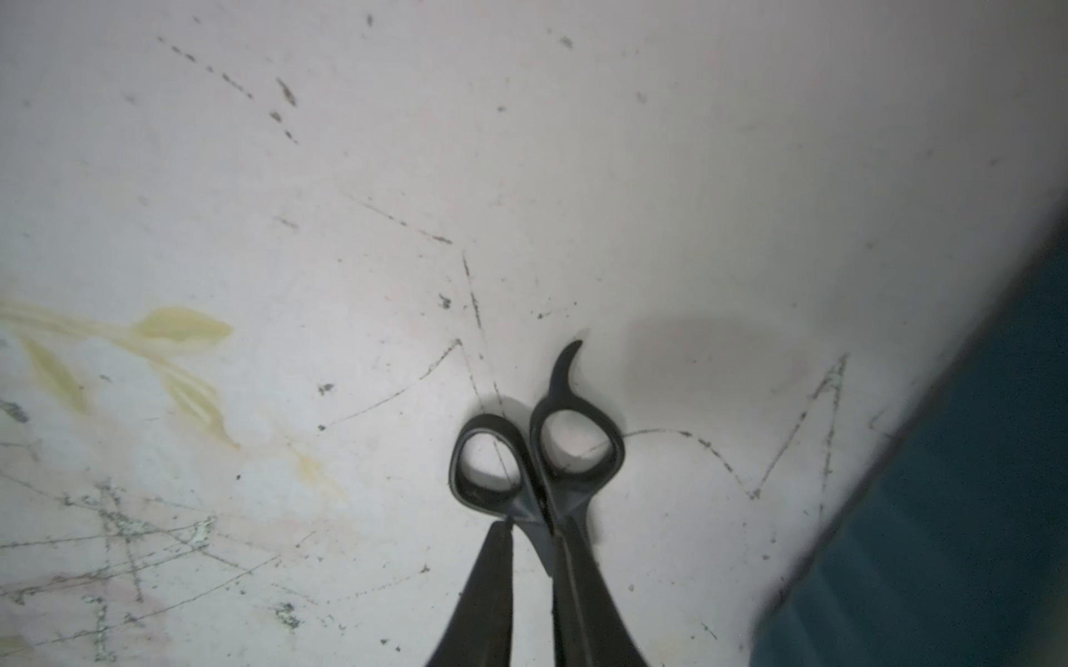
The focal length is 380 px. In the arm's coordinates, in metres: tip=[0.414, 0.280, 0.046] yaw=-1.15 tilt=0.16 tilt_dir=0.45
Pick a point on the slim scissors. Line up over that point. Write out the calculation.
Slim scissors: pixel (550, 496)
Where the gripper would land: (531, 480)
Error right in the image ≈ 0.006 m
Error up in the image ≈ -0.005 m
Image right, in the arm's axes = (cos(yaw), sin(yaw)) = (cos(-1.15), sin(-1.15)) = (0.408, -0.913)
Image up, in the arm's axes = (-sin(yaw), cos(yaw)) = (0.913, 0.408)
Move = error right × image right + error up × image up = 0.006 × (0.408, -0.913) + (-0.005) × (0.913, 0.408) = (-0.002, -0.008) m
Target = tip + move = (0.414, 0.280) + (-0.002, -0.008) = (0.412, 0.272) m
Length of the move = √((-0.002)² + (-0.008)²) = 0.008 m
Already lined up (within 0.02 m)? 0.008 < 0.02, so yes
